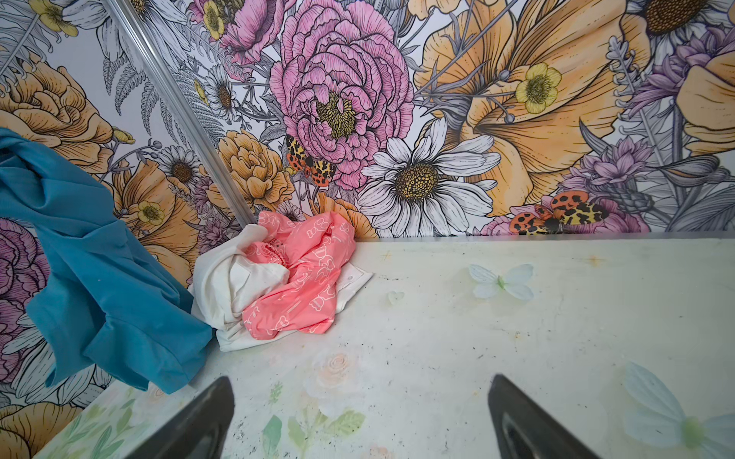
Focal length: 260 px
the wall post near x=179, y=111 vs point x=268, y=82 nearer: point x=268, y=82
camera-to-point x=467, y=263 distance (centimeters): 51.0
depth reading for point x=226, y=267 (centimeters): 54.4
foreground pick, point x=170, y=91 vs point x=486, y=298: point x=486, y=298
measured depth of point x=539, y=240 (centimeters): 49.3
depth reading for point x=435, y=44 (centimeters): 43.0
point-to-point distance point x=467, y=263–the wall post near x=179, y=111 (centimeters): 86.8
